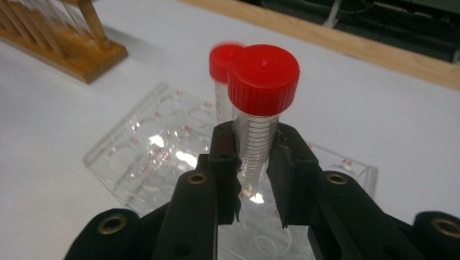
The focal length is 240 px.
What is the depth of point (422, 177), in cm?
21.4
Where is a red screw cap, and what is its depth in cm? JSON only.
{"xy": [264, 73], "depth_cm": 5.5}
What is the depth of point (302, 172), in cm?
7.3
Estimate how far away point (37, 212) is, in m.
0.187
